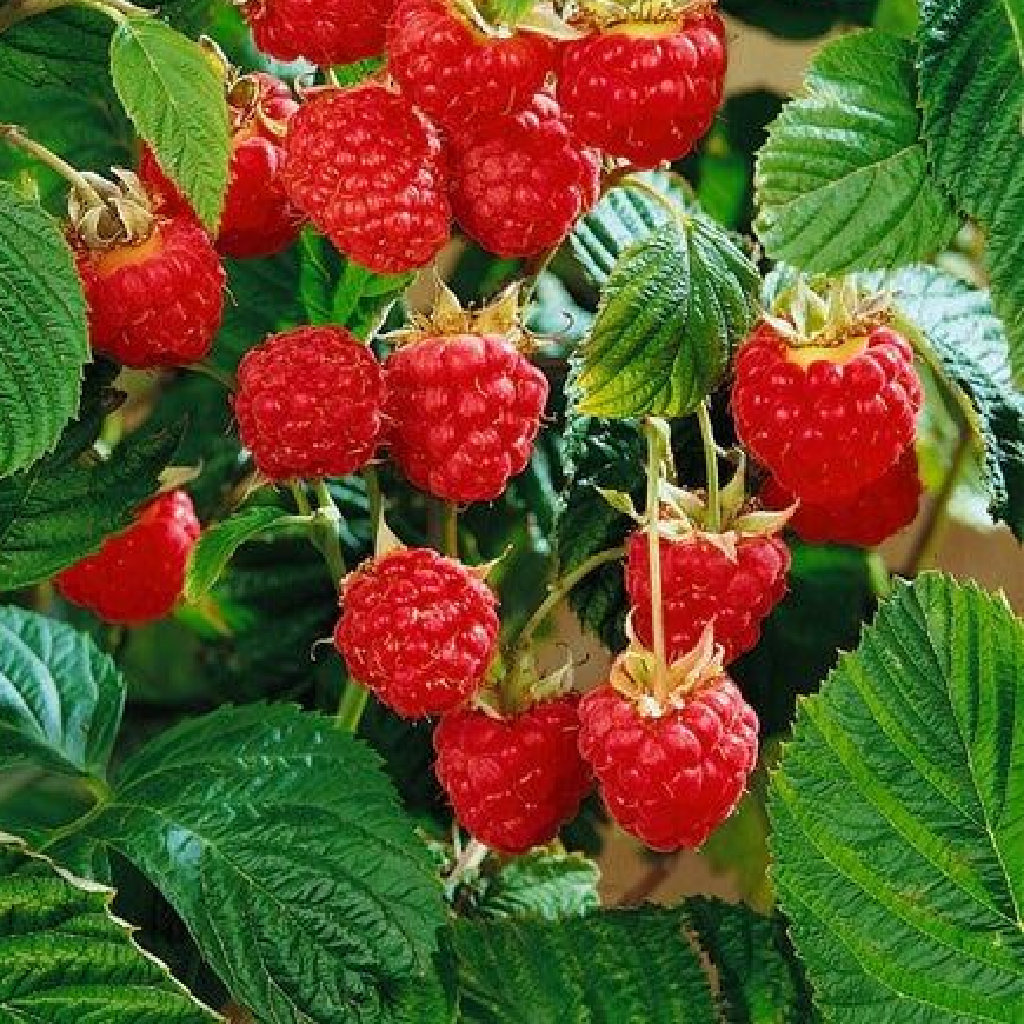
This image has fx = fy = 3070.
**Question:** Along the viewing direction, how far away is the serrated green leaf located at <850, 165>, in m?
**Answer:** That's 0.359 m.

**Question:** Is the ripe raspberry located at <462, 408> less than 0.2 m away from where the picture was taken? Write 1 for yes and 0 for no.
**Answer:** 0

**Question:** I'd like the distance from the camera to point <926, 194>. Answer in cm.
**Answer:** Roughly 35.8 cm.

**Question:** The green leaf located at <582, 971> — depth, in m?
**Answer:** The camera is 0.405 m from the green leaf located at <582, 971>.

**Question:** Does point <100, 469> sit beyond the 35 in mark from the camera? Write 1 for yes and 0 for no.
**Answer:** 0

